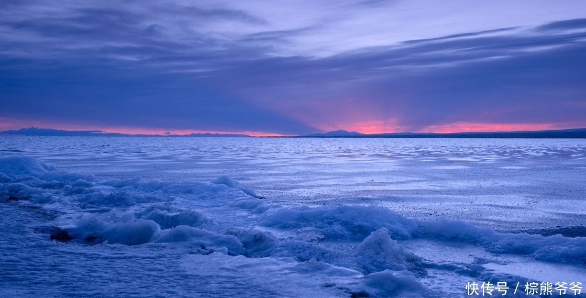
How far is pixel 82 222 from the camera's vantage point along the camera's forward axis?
7.18 metres

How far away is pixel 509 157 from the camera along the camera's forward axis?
28.1 meters

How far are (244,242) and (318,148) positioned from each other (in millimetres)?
47112

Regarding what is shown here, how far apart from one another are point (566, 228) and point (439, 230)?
7.22 ft

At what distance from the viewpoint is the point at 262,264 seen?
5.21 m

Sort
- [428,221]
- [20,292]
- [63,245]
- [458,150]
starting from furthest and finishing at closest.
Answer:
[458,150]
[428,221]
[63,245]
[20,292]

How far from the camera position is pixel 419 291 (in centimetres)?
443

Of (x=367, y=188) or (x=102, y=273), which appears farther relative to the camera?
(x=367, y=188)

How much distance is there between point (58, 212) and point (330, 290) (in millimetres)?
6690

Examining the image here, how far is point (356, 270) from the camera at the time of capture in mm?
5039

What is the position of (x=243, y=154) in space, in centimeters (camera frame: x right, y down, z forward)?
(-409, 47, 3456)

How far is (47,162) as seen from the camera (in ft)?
74.0

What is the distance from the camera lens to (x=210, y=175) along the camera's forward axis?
16312 mm

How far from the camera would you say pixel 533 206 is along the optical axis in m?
9.23

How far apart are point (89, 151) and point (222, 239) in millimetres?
35338

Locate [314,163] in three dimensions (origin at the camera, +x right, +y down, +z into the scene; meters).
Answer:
(1.17, 0.82, 23.34)

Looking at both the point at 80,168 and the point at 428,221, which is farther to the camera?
the point at 80,168

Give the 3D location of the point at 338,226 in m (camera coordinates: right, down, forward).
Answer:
(0.79, 1.34, 7.32)

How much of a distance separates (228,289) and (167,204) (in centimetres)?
539

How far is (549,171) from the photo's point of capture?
672 inches

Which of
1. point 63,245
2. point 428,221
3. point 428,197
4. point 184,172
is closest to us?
point 63,245

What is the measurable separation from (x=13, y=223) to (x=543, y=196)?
37.7 ft

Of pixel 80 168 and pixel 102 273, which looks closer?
pixel 102 273
